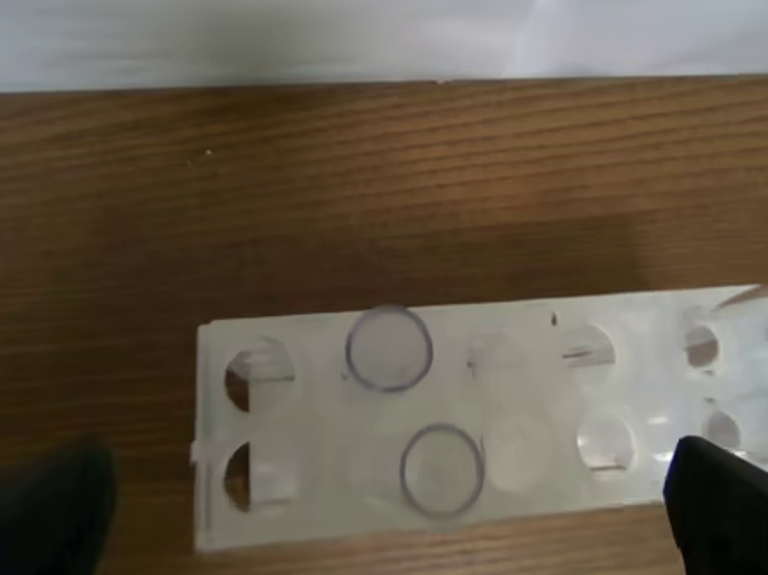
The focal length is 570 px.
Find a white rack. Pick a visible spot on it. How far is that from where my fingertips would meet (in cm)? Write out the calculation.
Where the fingertips would meet: pixel (388, 471), depth ≈ 9.6 cm
White rack: pixel (539, 427), depth ≈ 14.7 cm
Ahead = object depth − fingertip depth = 14.7 − 9.6 = 5.1 cm
Right of the fingertips ≈ 4.0 cm
Down from the fingertips ≈ 0.7 cm
Total distance = √(ahead² + right² + down²) = √(5.1² + 4.0² + 0.7²) = 6.5 cm
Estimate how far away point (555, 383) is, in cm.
15.0
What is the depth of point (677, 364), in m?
0.153
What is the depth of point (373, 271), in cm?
25.2
